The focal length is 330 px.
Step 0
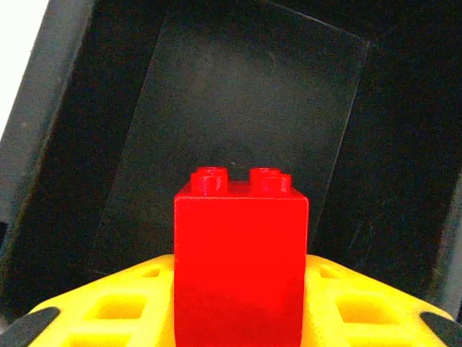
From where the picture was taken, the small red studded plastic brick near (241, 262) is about 7.3 centimeters away.
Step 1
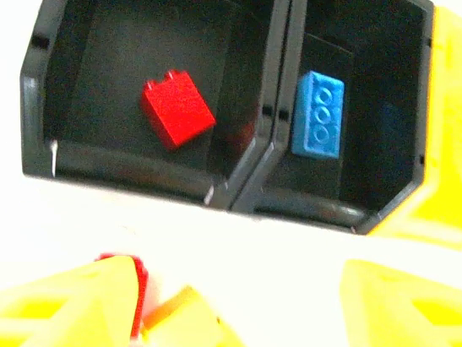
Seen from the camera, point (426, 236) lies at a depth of 28.0 centimeters.
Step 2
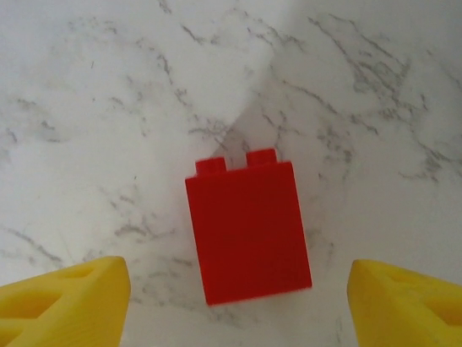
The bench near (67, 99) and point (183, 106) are 3.9 centimeters apart.
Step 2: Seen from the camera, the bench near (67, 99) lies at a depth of 11.0 centimeters.
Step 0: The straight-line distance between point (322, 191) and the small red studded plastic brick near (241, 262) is 9.7 centimeters.
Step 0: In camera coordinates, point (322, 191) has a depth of 16.0 centimeters.
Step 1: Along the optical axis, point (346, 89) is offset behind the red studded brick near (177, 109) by 9.1 centimeters.
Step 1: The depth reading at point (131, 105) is 23.0 centimeters.
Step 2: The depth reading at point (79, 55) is 11.0 centimeters.
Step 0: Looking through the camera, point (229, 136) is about 15.4 centimeters away.
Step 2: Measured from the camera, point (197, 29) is 11.0 centimeters away.
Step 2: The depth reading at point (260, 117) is 11.1 centimeters.
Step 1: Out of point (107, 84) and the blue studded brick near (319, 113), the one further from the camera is the blue studded brick near (319, 113).
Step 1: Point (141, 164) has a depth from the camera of 18.8 centimeters.
